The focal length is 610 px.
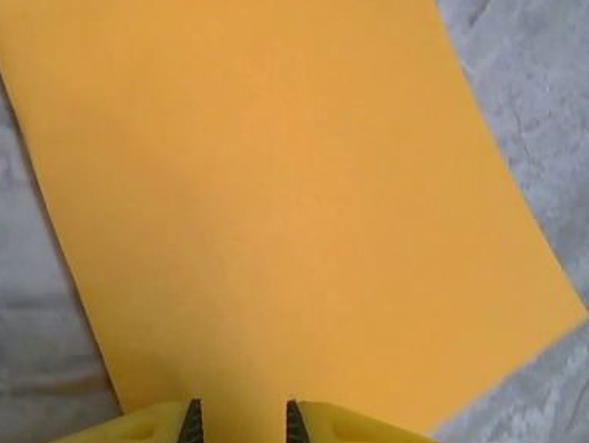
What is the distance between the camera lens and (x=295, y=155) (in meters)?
0.11

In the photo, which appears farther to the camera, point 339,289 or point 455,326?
point 455,326

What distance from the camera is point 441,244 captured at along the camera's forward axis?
147 mm

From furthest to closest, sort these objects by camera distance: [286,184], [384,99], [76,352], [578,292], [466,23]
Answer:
[578,292] > [466,23] > [384,99] > [286,184] > [76,352]

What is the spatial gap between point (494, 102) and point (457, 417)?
8.2 cm

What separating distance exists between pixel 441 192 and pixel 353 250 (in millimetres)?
35

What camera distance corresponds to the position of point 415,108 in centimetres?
13.9

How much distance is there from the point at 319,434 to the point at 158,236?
0.122 ft

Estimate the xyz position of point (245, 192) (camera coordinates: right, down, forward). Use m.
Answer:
(-0.008, -0.005, 0.104)

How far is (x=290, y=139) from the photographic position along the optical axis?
0.369ft

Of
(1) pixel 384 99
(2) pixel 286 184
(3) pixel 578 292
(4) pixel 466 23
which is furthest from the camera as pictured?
(3) pixel 578 292

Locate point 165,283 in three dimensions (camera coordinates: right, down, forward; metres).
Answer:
(-0.020, 0.010, 0.093)

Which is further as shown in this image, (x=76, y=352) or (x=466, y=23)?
(x=466, y=23)

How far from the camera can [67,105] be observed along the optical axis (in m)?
0.08

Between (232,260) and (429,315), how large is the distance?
0.200 ft

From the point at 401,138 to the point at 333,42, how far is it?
0.03 m

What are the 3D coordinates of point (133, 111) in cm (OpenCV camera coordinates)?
(-2.4, -1.6, 8.9)

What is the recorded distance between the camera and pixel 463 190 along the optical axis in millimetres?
154

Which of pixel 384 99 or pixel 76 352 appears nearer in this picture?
pixel 76 352

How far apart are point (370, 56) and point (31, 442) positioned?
3.78 inches

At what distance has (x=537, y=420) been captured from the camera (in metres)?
0.18

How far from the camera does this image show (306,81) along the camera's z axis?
0.12 metres

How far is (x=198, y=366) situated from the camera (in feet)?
0.32
